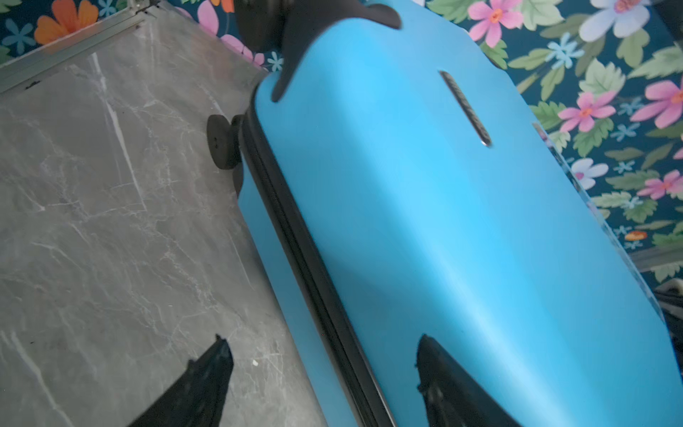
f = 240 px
If a push sent the black wheel @ column 221, row 132 sliding away from the luggage @ column 430, row 239, which direction would it head from the camera's viewpoint, left or right?
left
Cropping away the upper part of the picture bit by bit, which of the luggage @ column 430, row 239 or the black wheel @ column 221, row 132 is the last to remain?
the luggage
Which way should I push the black wheel @ column 221, row 132 to get it farther from the luggage @ column 430, row 239: right or left, from the camera's view?
left
If they were exactly equal in size, which would fill less of the frame: the luggage @ column 430, row 239 or the black wheel @ column 221, row 132?
the black wheel
